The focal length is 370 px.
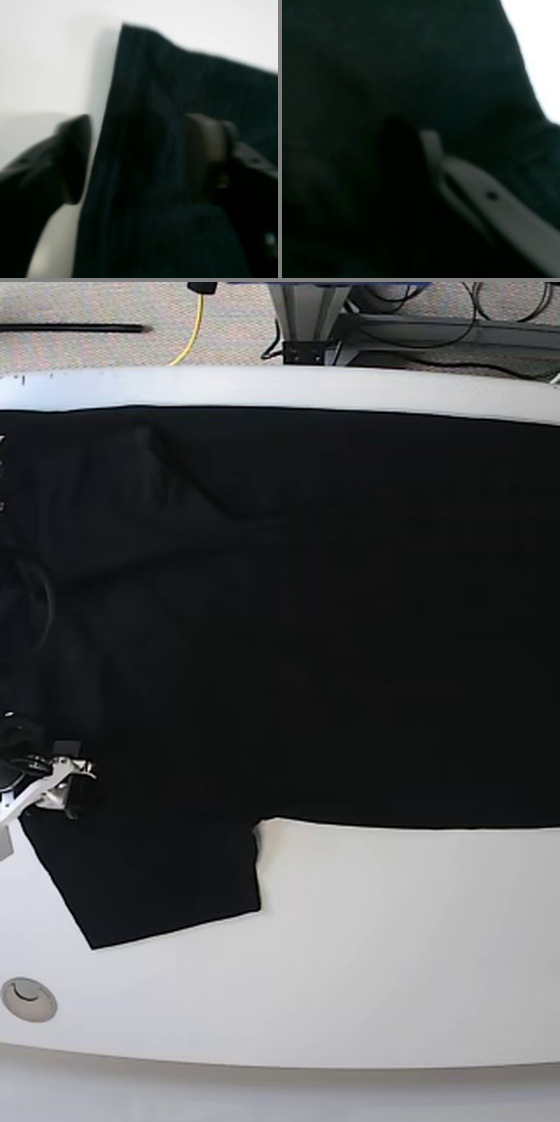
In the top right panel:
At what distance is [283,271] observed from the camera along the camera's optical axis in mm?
113

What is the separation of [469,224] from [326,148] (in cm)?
5.8

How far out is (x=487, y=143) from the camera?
5.19 inches

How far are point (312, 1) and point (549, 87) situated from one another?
9.7 cm

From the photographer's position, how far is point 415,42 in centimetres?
13.3

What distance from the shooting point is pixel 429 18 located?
13.6cm

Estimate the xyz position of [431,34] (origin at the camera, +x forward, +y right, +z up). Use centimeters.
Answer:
(13.5, 0.3, 3.5)

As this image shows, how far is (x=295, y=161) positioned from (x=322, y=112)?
19mm

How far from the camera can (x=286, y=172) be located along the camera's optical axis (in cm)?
11.6

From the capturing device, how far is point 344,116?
0.12 meters

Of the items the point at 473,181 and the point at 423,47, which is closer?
the point at 473,181

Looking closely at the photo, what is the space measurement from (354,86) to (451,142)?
3.7 cm

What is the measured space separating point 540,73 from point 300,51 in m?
0.10

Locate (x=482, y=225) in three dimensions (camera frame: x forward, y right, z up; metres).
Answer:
(0.080, 0.012, -0.018)

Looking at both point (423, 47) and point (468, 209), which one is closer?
point (468, 209)

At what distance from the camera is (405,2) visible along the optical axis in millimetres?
136

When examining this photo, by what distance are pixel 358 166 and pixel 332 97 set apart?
1.00 inches

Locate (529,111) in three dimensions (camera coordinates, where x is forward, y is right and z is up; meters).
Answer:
(0.135, 0.033, 0.008)

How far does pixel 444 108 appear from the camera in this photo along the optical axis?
0.13 meters

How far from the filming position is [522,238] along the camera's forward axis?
0.240 ft
